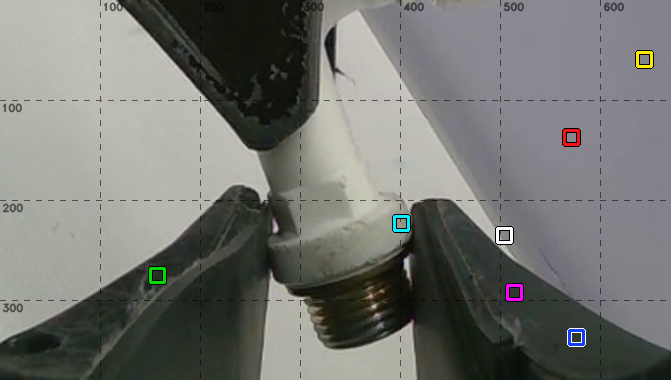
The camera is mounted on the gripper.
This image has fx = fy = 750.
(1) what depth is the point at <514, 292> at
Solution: around 92 mm
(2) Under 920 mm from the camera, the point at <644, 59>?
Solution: yes
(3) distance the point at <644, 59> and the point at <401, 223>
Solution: around 575 mm
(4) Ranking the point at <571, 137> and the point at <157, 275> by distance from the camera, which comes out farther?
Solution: the point at <571, 137>
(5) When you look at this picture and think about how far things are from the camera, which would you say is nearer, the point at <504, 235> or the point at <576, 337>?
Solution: the point at <576, 337>
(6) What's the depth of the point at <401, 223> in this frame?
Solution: around 133 mm
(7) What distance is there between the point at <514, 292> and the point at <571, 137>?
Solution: around 644 mm
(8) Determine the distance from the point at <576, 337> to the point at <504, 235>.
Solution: around 670 mm
